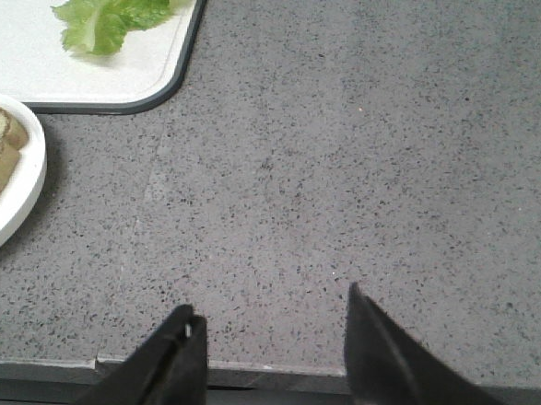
Operator: Robot, how far are your fingertips from the lettuce at (98,23)?
Robot: 37.6 cm.
Operator: What's the approach distance from the fingertips to the plate at (14,204)?
Robot: 19.8 cm.
Operator: To grab the bread at (0,135), do I steer left or right?
Robot: Left.
Operator: Check whether the plate at (14,204) lies right of the TCP. (Y/N)
Robot: N.
Operator: The bread at (0,135) relative to the end effector axis, up/down, as seen from the wrist camera?
Robot: 0.5 cm up.
Operator: Tool tip moves 10 cm along its heading. Still short of the bread at (0,135) afterwards? (Y/N)
Robot: Y.
